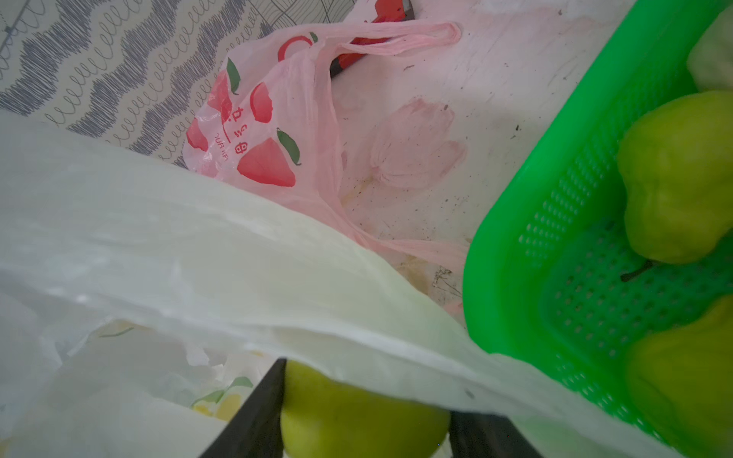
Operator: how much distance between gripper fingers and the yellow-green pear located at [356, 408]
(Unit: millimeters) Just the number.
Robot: 21
